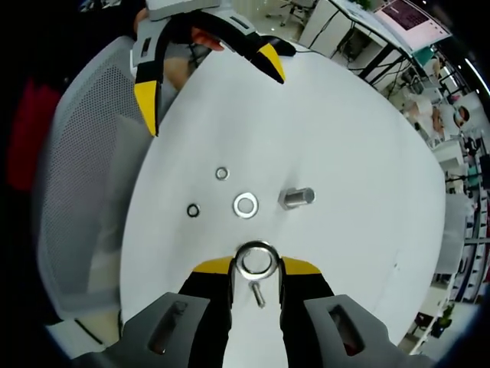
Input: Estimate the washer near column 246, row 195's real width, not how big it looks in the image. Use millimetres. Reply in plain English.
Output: For the washer near column 246, row 195, the width is 36 millimetres.
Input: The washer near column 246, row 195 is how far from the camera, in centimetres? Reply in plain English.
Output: The washer near column 246, row 195 is at a depth of 22.9 centimetres.
